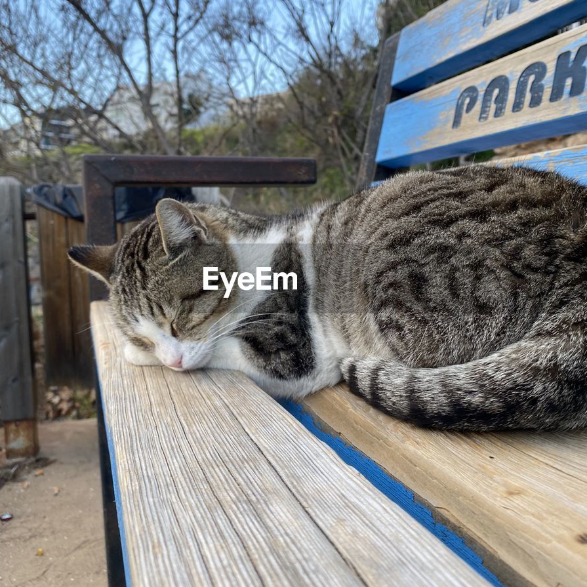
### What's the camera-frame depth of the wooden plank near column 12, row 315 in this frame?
~181.5 centimetres

